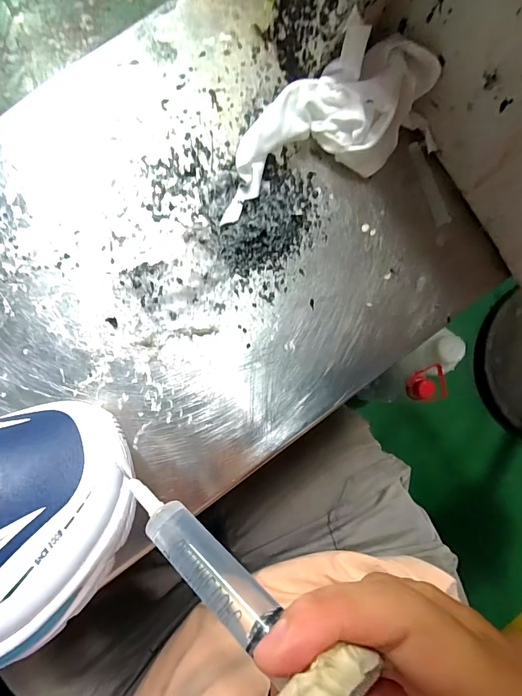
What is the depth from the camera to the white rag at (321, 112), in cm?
21.3
